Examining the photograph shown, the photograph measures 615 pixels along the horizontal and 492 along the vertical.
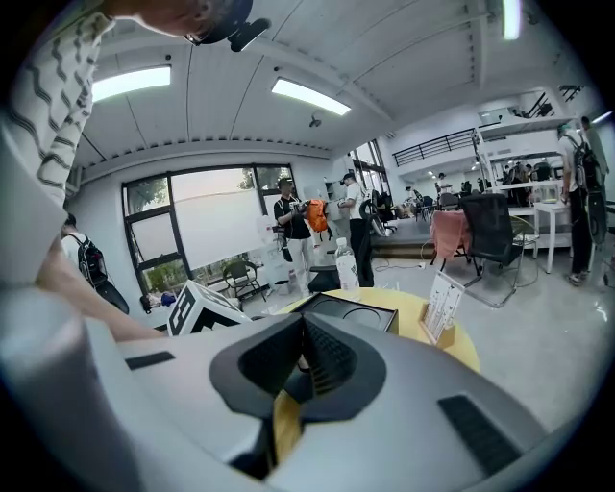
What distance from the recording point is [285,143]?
2799 millimetres

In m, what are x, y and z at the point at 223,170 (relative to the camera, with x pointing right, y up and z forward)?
(-1.648, 1.458, 2.474)

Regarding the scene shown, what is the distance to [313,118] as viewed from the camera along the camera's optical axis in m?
1.796

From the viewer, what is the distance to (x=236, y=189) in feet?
8.672

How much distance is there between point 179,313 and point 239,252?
9.221ft

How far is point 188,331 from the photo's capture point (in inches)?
4.04

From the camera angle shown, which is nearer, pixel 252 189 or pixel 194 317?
pixel 194 317

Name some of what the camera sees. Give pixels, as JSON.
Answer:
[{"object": "window", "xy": [208, 226]}]

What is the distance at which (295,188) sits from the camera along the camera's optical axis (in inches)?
128.91

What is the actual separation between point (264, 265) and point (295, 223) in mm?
1099

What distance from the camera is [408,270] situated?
1884 mm

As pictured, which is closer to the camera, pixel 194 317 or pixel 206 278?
pixel 194 317

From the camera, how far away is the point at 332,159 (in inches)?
143.34

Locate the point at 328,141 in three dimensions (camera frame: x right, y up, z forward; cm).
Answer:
(51.8, 247.7, 307.5)

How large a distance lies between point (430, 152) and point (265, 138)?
200.23 inches

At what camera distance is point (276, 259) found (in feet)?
7.861

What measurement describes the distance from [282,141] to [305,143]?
22.33 inches

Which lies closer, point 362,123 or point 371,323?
point 371,323
